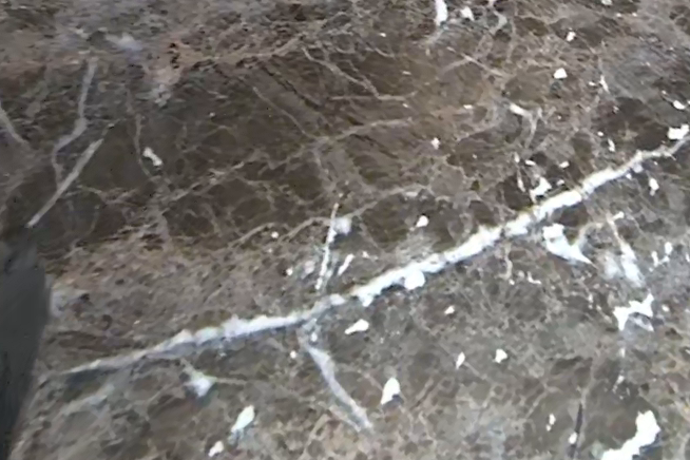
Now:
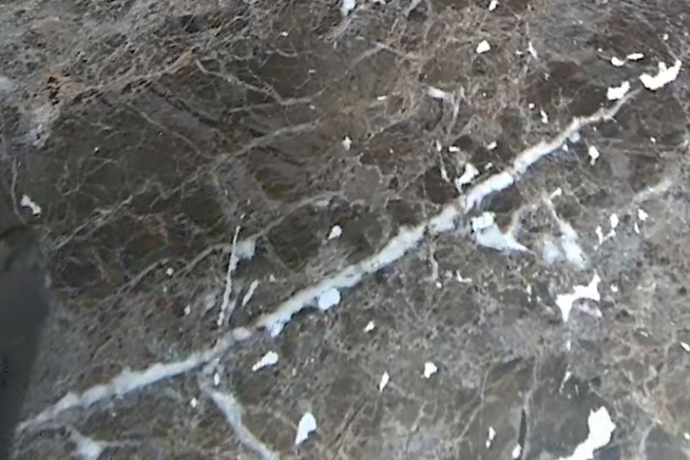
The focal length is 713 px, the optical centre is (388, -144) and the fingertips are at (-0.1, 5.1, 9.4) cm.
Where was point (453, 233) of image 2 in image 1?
[526, 238]
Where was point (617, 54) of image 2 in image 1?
[679, 98]
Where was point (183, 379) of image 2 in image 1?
[284, 332]
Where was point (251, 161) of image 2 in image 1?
[349, 147]
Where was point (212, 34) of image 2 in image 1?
[318, 25]
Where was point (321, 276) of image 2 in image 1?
[408, 259]
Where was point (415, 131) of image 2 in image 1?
[496, 140]
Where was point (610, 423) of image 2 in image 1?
[655, 426]
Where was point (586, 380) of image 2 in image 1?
[636, 385]
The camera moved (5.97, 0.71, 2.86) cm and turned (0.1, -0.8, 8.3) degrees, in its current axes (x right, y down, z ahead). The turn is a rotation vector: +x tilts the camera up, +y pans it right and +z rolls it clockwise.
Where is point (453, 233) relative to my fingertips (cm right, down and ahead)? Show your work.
Same point in image 1: (526, 238)
Lens distortion: small
Without the rotation = (526, 238) rotated by (-0.1, 0.8, -8.3) degrees = (591, 216)
Parallax in x = 591 − 453 = 138 px
Pixels from centre = 591 − 388 = 203 px
Depth = (focal length × move right − pixels from centre × move ahead) ÷ parallax = (713 × 5.97 − 203 × 2.86) ÷ 138 = (4256.61 − 580.58) ÷ 138 = 3676.03 ÷ 138 = 26.6 cm
Right of the camera ≈ 2.4 cm
Down from the camera ≈ 13.2 cm
From the fingertips = (right, down, depth) − fingertips = (2.4, 13.2, 26.6) − (-0.1, 5.1, 9.4) = (2.5, 8.1, 17.2) cm
Between the fingers? no
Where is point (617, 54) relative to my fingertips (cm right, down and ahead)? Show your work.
Same point in image 1: (679, 98)
Lens distortion: small
Without the rotation = (679, 98) rotated by (-0.1, 0.8, -8.3) degrees = (723, 55)
Parallax in x = 723 − 617 = 106 px
Pixels from centre = 723 − 388 = 335 px
Depth = (focal length × move right − pixels from centre × move ahead) ÷ parallax = (713 × 5.97 − 335 × 2.86) ÷ 106 = (4256.61 − 958.1) ÷ 106 = 3298.51 ÷ 106 = 31.1 cm
Right of the camera ≈ 10.0 cm
Down from the camera ≈ 8.1 cm
From the fingertips = (right, down, depth) − fingertips = (10.0, 8.1, 31.1) − (-0.1, 5.1, 9.4) = (10.1, 3.0, 21.7) cm
Between the fingers? no
